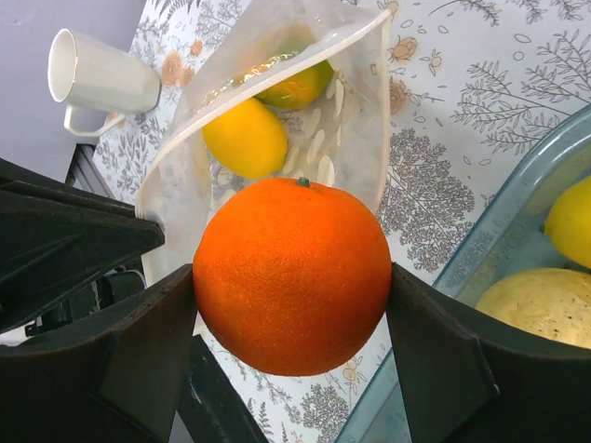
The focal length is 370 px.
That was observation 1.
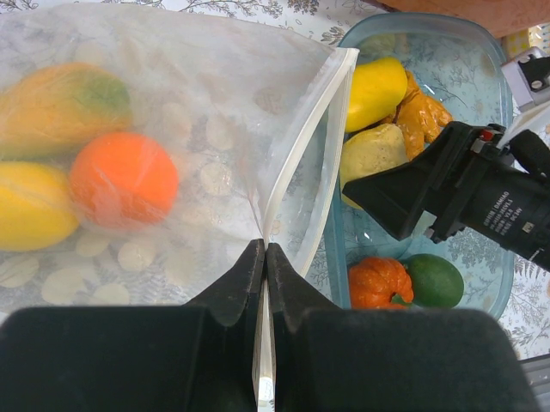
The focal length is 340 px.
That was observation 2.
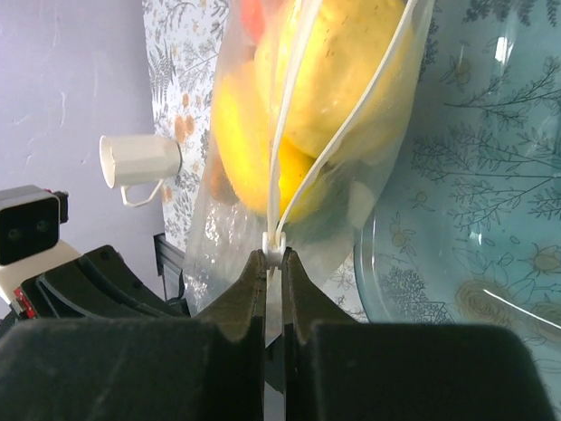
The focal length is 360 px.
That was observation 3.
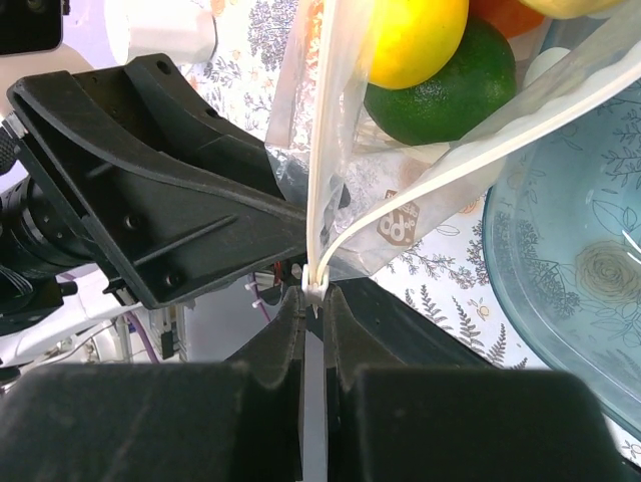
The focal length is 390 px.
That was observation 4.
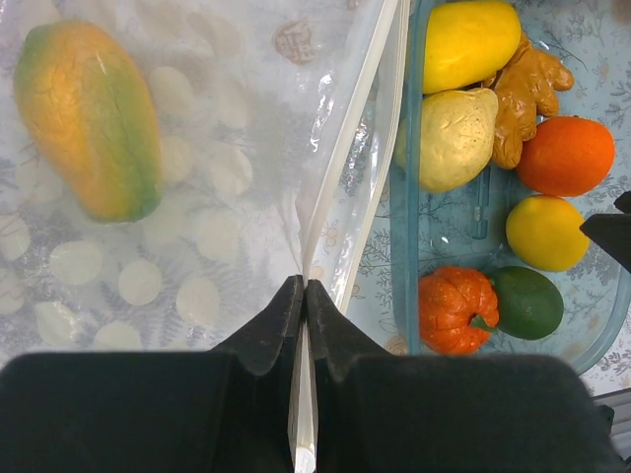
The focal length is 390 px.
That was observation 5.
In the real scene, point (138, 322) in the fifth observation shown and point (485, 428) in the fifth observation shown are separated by 0.30 m, point to point.
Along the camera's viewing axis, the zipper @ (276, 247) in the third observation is 0.14 m out.
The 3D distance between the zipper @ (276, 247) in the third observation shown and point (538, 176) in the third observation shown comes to 0.17 m.
